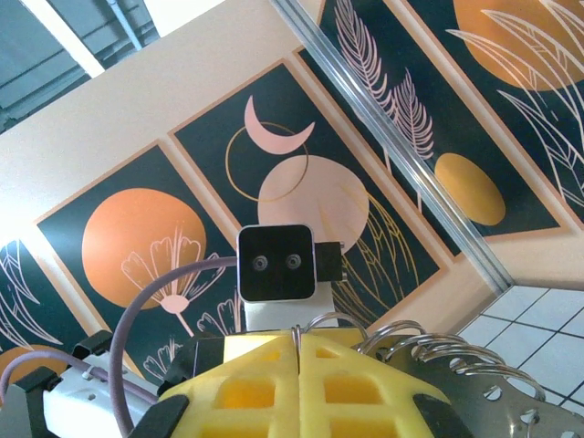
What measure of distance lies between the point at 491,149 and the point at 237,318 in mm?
588

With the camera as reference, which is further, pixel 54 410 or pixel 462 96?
pixel 462 96

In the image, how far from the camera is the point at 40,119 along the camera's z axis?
779 mm

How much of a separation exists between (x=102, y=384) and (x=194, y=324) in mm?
461

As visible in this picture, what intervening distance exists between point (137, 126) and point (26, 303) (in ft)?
1.445

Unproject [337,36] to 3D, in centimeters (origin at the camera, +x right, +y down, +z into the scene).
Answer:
(10.0, -41.1, 79.0)

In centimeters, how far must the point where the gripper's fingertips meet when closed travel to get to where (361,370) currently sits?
2.5

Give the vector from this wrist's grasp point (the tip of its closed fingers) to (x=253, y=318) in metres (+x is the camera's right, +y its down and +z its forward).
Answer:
(-0.023, 0.018, 0.104)

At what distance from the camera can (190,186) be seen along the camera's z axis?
31.49 inches

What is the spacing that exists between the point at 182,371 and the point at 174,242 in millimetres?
573

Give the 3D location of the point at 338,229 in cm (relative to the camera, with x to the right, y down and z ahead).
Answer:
(10.7, 1.5, 81.8)

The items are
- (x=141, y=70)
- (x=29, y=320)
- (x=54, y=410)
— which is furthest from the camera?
(x=141, y=70)

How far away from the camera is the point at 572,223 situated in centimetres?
56.5

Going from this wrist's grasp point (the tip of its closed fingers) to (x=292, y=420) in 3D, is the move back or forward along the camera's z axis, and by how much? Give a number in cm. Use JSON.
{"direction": "back", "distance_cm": 3.6}

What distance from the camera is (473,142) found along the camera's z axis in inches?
25.29

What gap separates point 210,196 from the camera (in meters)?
0.802

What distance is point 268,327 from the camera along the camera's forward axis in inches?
7.63

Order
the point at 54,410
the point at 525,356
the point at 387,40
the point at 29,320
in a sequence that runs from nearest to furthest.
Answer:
the point at 54,410
the point at 525,356
the point at 387,40
the point at 29,320

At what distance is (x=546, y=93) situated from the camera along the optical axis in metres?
0.470

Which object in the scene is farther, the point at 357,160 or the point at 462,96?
the point at 357,160

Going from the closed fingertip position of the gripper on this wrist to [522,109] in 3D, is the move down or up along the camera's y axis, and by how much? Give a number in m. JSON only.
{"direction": "up", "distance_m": 0.197}

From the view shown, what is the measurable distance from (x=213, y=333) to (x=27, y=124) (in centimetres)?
60.6

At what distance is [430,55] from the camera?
0.599 metres

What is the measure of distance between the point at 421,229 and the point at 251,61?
556mm

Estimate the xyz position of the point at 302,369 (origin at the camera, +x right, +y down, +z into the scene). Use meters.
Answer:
(0.002, 0.029, 0.072)

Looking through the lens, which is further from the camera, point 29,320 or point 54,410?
point 29,320

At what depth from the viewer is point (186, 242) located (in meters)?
0.786
